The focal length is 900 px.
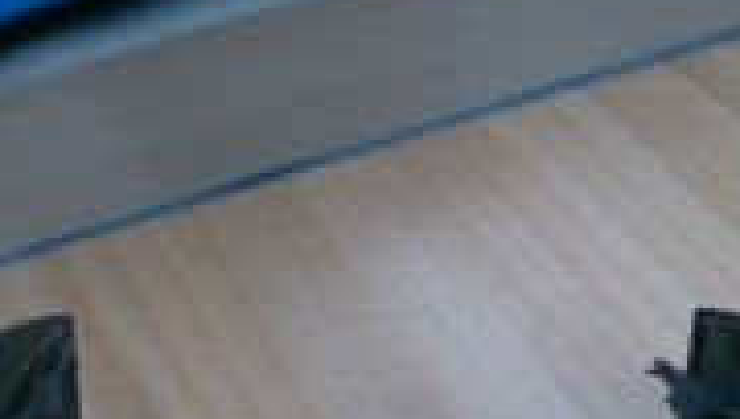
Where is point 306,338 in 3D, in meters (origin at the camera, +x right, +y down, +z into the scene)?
(-0.009, 0.019, 0.128)

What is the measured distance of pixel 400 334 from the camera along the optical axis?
130 millimetres

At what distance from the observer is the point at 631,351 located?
0.135 meters

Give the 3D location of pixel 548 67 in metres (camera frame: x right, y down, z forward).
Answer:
(0.030, -0.024, 0.159)

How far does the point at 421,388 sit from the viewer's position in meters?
0.126

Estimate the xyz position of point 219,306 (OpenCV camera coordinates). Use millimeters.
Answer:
(-22, 14, 128)

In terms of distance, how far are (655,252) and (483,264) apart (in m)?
0.029

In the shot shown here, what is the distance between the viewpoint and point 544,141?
154mm

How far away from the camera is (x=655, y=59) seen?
0.553 feet

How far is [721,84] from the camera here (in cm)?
16.8

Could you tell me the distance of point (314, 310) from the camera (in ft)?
0.428

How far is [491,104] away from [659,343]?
1.94 inches

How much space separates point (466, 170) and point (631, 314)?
0.034 m

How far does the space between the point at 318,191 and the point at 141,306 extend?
33mm

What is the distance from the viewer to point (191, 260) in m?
0.132

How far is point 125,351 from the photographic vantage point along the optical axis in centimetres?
12.2
